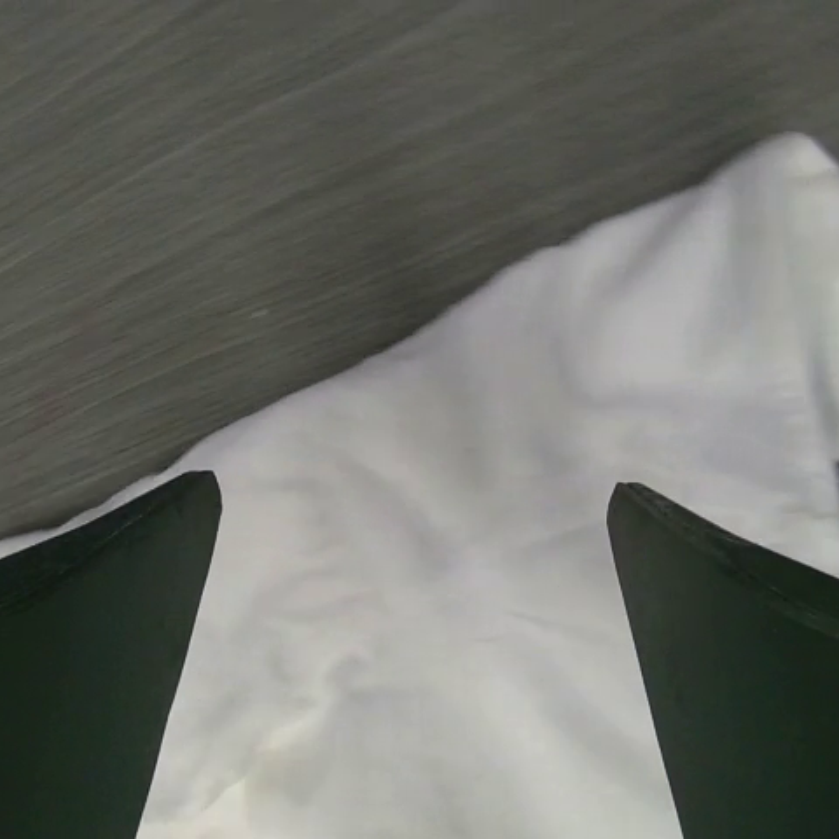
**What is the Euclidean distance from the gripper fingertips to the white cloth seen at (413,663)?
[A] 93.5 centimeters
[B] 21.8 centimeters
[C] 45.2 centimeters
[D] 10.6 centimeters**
[D]

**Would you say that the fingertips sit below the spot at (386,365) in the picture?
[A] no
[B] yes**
[B]

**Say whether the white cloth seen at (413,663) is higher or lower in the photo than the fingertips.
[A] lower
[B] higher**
[A]

